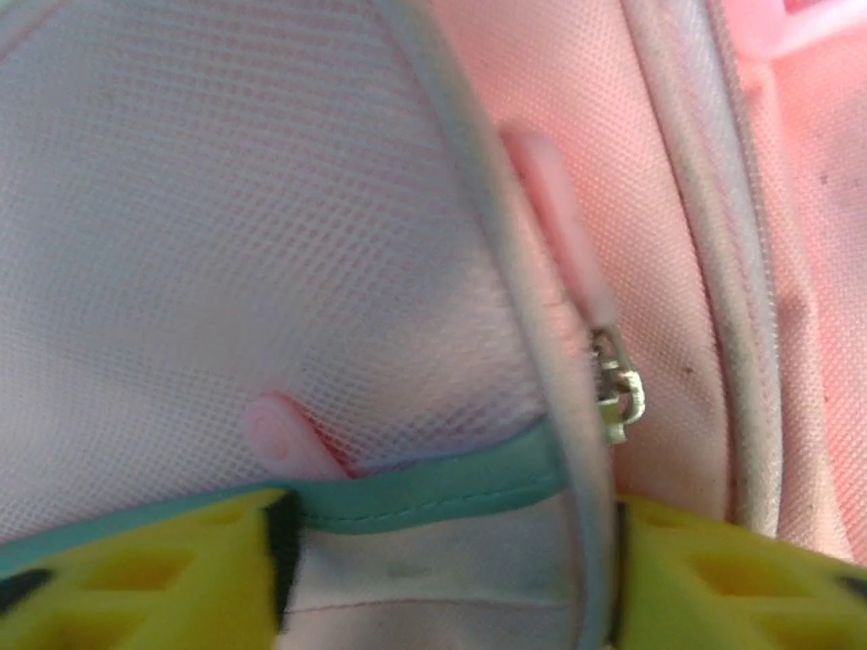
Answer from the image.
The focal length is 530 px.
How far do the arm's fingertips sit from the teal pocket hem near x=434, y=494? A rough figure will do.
About 2 centimeters.

